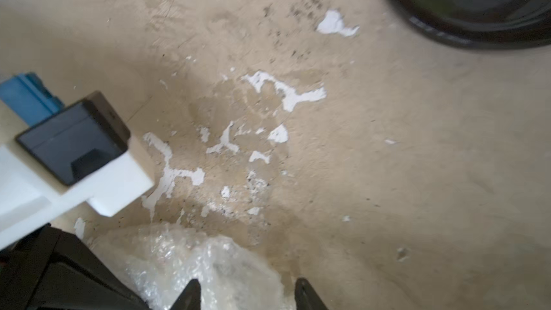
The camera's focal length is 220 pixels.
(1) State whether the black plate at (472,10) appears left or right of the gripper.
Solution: Right
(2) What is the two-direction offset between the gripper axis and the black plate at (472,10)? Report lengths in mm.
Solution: Right by 156 millimeters, up by 113 millimeters
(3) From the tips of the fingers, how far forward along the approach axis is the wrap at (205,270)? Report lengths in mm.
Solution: 35 millimeters
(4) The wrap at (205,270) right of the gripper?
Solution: Nope
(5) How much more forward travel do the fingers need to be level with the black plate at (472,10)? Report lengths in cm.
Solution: 11.8 centimeters
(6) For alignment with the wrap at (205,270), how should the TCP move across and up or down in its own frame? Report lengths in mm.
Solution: Left by 27 millimeters, down by 29 millimeters
